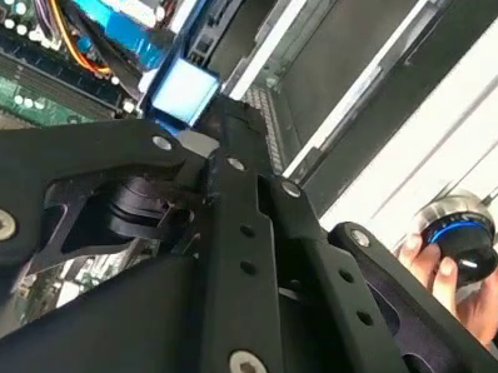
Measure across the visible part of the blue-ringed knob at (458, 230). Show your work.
Actual span ~ 7.7 cm
Edges: (442, 198), (483, 281)
Apparent span = sqrt((483 - 442)**2 + (281 - 198)**2) = 93 px
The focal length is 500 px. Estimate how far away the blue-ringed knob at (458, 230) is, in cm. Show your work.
Depth = focal length * actual span / apparent span = 500 * 7.7 / 93 = 41.4 cm
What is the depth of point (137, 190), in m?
0.11
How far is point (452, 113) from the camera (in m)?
0.40
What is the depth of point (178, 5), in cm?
22.7
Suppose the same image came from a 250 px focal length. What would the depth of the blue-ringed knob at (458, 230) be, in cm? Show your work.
Depth = focal length * actual span / apparent span = 250 * 7.7 / 93 = 20.7 cm
